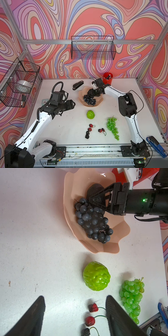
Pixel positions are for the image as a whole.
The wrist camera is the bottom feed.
Which way to the dark avocado located at (94, 189) from the tool tip, left or right?
A: right
B: left

A

Which way to the peach-pink fruit bowl located at (86, 177) from the tool tip, left or right?
A: left
B: right

B

For alignment with the peach-pink fruit bowl located at (86, 177), how much vertical motion in the tool frame does the gripper need?
A: up by 12.1 centimeters
B: down by 12.1 centimeters

A

How far away along the pointing direction is the dark avocado located at (94, 189) from the gripper fingertips?
A: 56.4 centimeters
B: 27.3 centimeters

B

Up or down relative to the camera picture to get the arm pointing at the dark avocado located at (94, 189)?
A: down
B: up

B

